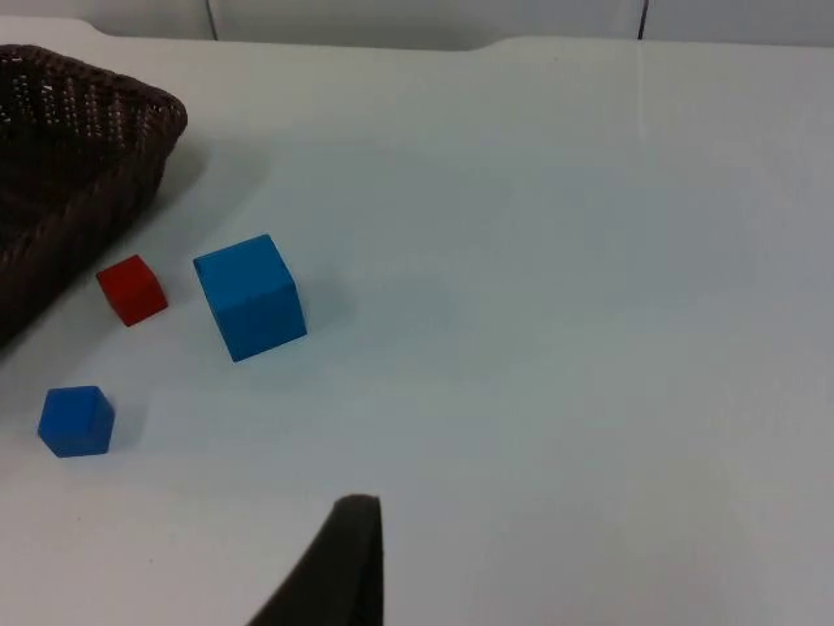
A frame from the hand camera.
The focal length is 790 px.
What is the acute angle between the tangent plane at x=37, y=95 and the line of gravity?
22°
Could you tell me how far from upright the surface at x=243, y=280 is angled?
89°
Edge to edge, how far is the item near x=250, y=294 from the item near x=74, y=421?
7.2 cm
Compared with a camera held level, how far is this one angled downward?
48°
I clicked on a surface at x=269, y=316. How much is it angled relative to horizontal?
90°
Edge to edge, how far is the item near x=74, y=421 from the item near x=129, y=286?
6.9 cm
